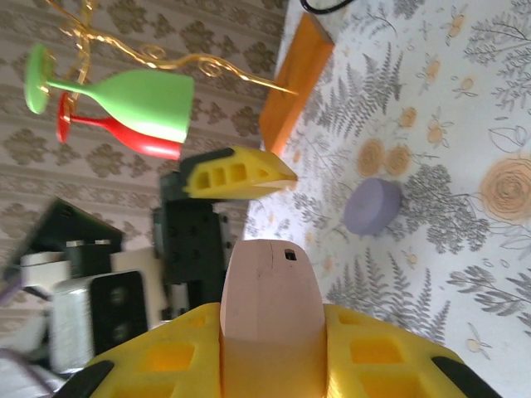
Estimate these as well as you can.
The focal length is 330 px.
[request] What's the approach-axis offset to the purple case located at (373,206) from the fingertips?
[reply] About 18.1 cm.
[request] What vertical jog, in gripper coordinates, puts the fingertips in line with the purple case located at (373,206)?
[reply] 5.3 cm down.
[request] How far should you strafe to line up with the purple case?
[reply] 9.2 cm to the right.
